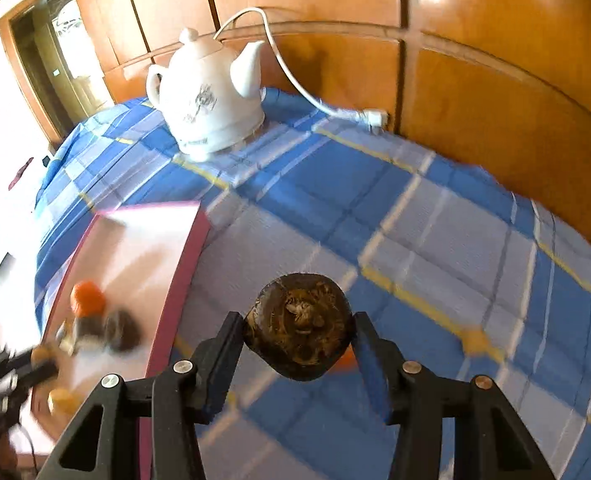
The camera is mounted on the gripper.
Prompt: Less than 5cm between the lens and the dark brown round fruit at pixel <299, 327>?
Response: no

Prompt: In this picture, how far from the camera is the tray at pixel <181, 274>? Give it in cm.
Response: 21.3cm

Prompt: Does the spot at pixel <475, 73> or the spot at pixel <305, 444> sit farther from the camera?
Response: the spot at pixel <475, 73>

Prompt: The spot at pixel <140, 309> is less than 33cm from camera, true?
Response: yes

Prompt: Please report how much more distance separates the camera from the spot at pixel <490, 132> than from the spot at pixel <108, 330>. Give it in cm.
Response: 6.7cm

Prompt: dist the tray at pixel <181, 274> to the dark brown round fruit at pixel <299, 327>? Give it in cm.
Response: 15.6cm

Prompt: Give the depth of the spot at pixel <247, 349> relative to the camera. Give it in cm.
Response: 19.2cm

